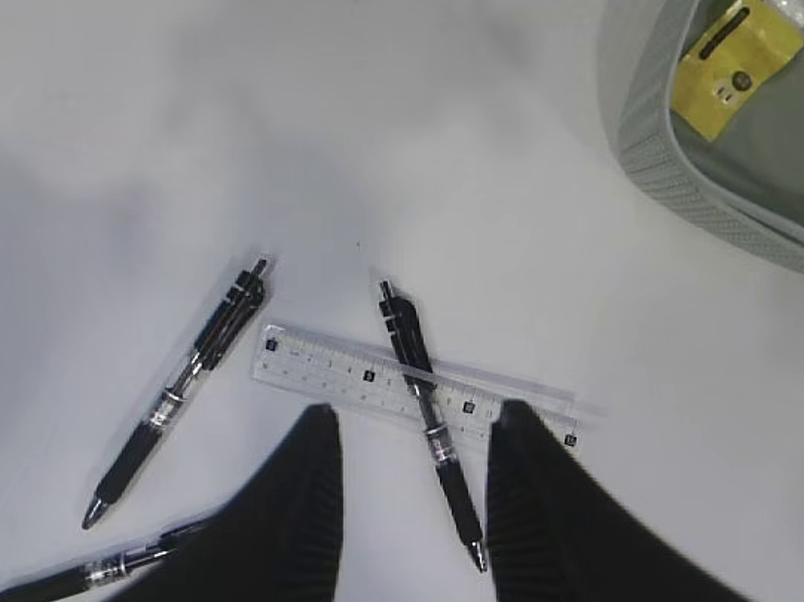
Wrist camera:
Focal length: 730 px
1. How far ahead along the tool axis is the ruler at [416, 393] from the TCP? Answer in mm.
194 mm
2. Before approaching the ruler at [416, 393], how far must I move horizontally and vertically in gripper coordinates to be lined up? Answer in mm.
5 mm right / 125 mm down
